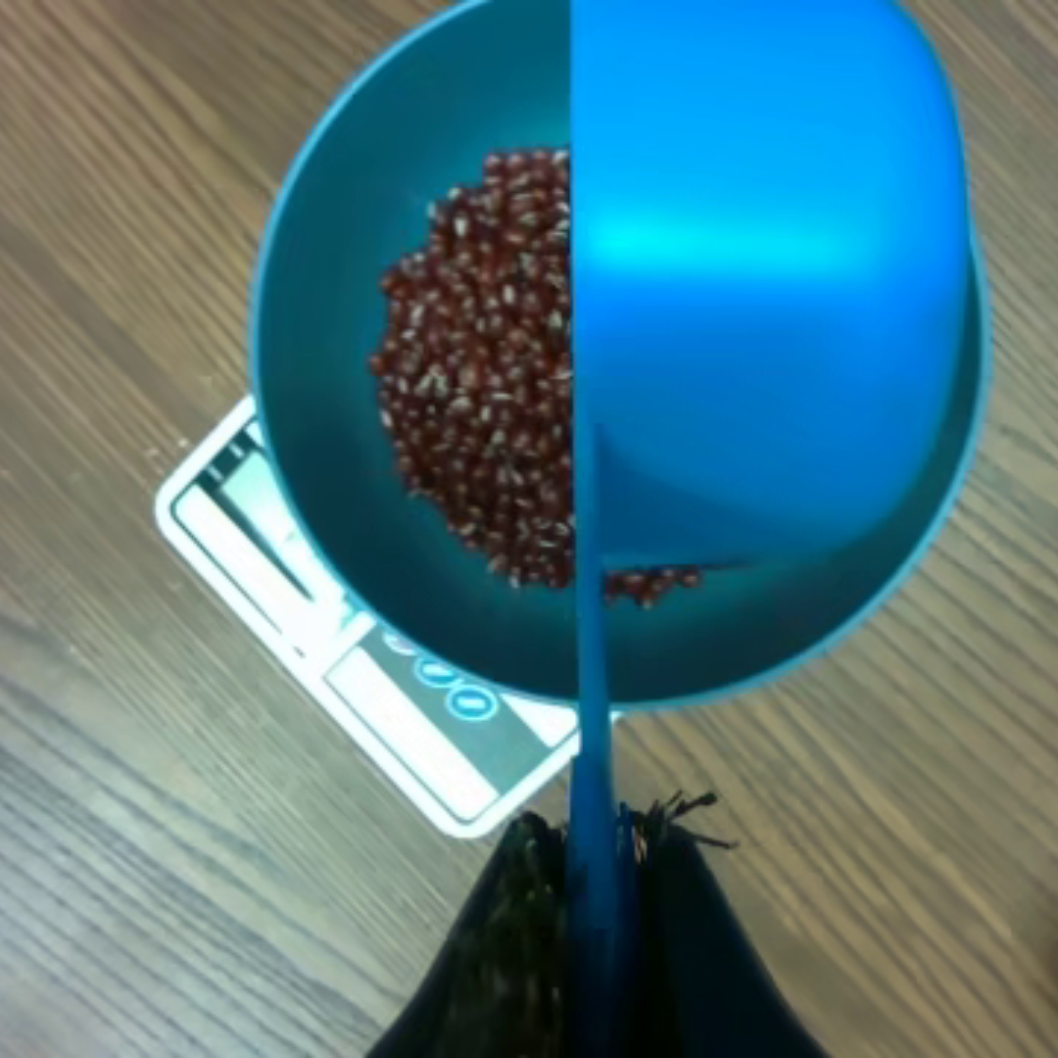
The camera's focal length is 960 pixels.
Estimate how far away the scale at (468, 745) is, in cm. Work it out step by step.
Physical size ≈ 15.3 cm
Edges: (188, 459), (529, 795)
Size in the image = √((529 − 188)² + (795 − 459)²) = 479 px
Depth = focal length × physical size / size in the image = 960 × 15.3 / 479 = 30.7 cm
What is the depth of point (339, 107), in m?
0.213
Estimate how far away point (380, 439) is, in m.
0.255
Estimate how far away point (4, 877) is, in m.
0.323
